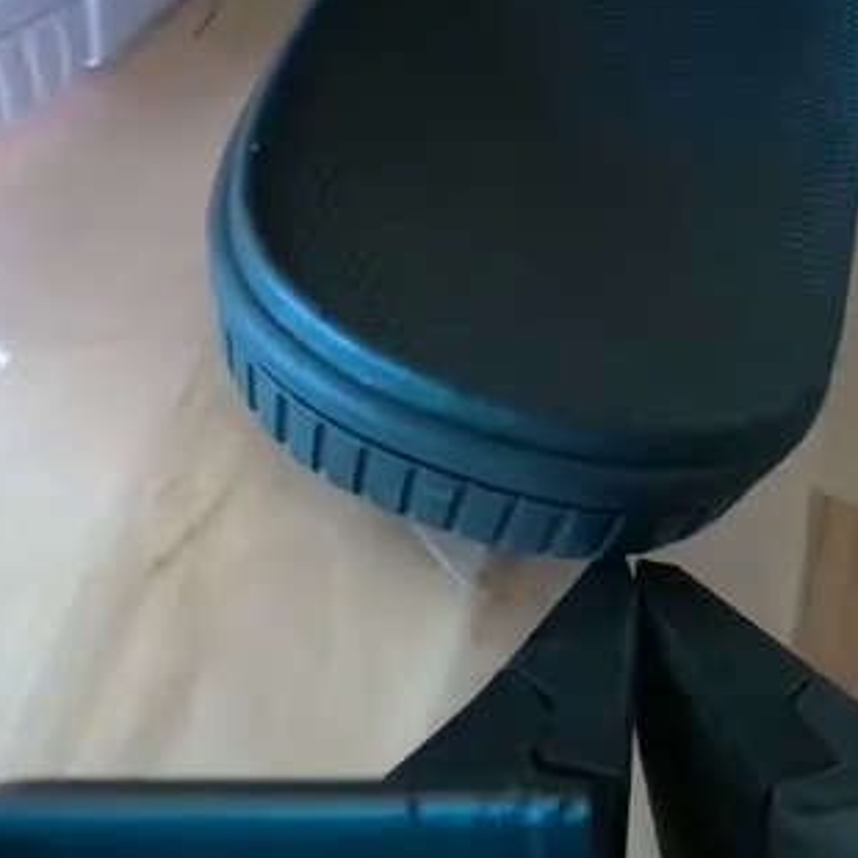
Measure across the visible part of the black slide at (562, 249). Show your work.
Physical span ≈ 7.8 cm
Opposite edges: (214, 249), (851, 249)
Span in pixels = 851 − 214 = 637 px
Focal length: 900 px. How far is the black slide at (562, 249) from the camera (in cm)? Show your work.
Distance from the camera = focal length × physical span / span in pixels = 900 × 7.8 / 637 = 11.0 cm
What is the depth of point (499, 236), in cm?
10.3
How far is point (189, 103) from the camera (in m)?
0.135
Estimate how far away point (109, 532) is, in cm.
10.7
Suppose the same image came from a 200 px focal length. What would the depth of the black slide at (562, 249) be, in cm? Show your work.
Distance from the camera = focal length × physical span / span in pixels = 200 × 7.8 / 637 = 2.4 cm
